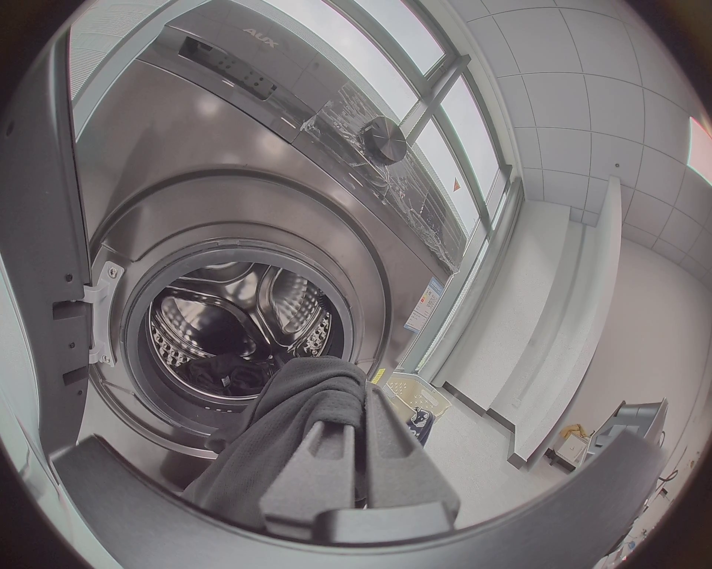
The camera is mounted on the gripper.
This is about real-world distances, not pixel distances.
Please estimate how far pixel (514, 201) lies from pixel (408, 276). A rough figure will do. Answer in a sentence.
The actual distance between pixel (514, 201) and pixel (408, 276) is close to 270 cm.

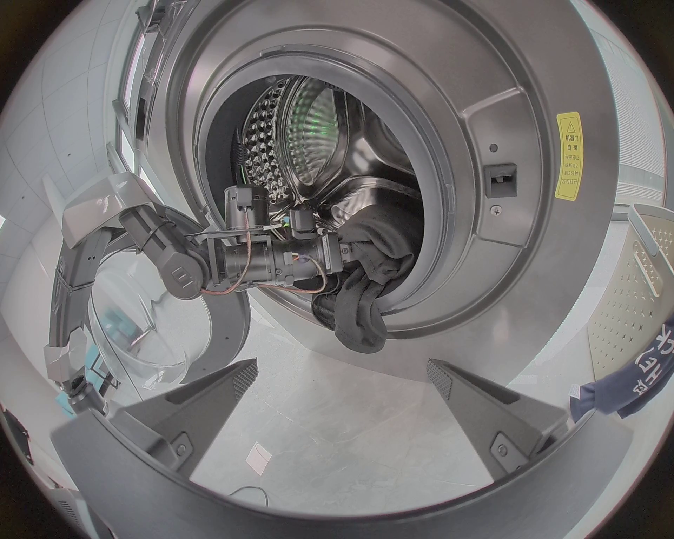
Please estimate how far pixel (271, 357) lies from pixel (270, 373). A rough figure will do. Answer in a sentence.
The actual distance between pixel (271, 357) and pixel (270, 373) is close to 7 cm.

